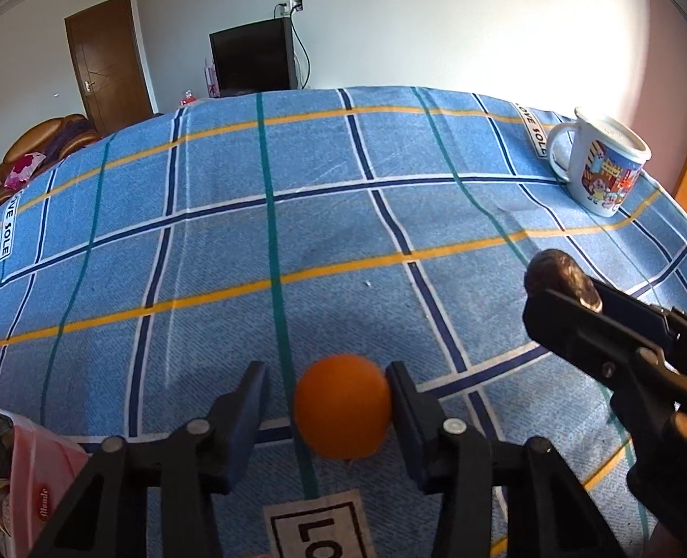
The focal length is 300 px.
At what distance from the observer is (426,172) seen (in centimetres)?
23.4

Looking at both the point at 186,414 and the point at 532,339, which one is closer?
the point at 532,339

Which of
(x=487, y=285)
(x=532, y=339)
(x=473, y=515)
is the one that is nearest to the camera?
(x=473, y=515)

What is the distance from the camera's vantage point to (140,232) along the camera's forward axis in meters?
0.185

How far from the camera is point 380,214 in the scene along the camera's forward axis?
0.664ft

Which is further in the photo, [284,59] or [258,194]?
[284,59]

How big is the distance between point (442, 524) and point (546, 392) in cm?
10.2

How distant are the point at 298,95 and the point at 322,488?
288 mm

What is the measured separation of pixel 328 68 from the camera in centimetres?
119.6

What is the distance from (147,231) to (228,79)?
72.43 inches

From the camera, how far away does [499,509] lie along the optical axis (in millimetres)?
82

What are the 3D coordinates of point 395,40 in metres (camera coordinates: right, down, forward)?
(0.226, -0.964, 0.913)

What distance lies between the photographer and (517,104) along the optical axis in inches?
11.21

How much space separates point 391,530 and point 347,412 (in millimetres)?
53

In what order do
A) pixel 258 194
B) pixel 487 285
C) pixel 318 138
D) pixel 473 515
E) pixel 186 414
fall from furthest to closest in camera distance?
pixel 318 138, pixel 258 194, pixel 487 285, pixel 186 414, pixel 473 515

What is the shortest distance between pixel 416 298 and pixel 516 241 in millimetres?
96

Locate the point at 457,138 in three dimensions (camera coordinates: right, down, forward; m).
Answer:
(0.109, -0.134, 0.249)

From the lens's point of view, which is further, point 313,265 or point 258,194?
point 258,194

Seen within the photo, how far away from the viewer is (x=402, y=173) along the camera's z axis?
23.0 centimetres

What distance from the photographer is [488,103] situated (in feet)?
0.890

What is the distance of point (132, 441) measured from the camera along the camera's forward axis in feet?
0.314

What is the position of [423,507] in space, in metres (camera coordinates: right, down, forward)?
(0.032, 0.086, 0.087)

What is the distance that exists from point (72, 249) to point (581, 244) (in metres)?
0.428
